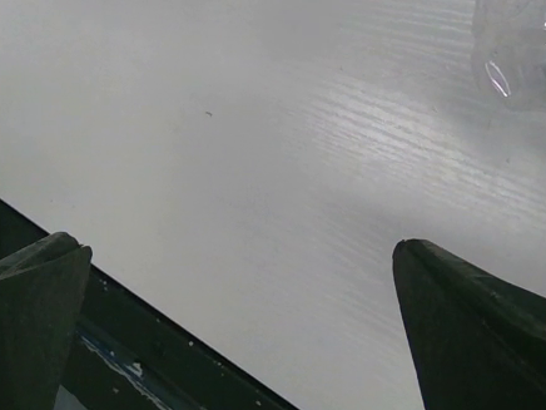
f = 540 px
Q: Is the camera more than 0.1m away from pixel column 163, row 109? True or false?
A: true
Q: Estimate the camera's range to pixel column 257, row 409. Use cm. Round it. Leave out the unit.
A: 33
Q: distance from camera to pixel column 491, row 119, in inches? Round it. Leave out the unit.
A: 8
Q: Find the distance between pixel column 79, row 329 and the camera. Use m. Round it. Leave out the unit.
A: 0.43
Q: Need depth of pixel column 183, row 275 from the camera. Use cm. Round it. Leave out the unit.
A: 34
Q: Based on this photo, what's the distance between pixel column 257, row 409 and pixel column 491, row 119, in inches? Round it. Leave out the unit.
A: 9
